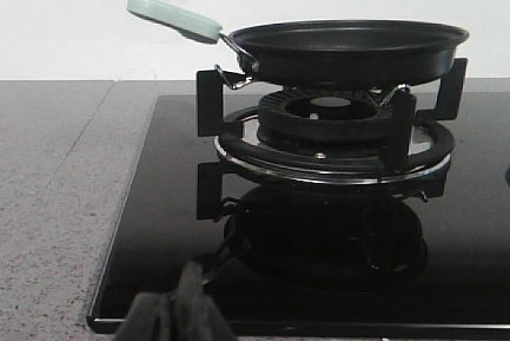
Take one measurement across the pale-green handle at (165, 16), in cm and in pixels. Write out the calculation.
Physical span ≈ 6.6 cm
Endpoints: (128, 3), (223, 37)
Span in pixels = √((223 - 128)² + (37 - 3)²) = 101 px
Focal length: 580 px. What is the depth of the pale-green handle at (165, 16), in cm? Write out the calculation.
Depth = focal length · physical span / span in pixels = 580 · 6.6 / 101 = 37.9 cm
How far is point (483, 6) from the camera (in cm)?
66.6
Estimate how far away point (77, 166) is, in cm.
43.8
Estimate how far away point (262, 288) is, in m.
0.273
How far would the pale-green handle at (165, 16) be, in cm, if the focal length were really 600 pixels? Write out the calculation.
Depth = focal length · physical span / span in pixels = 600 · 6.6 / 101 = 39.2 cm
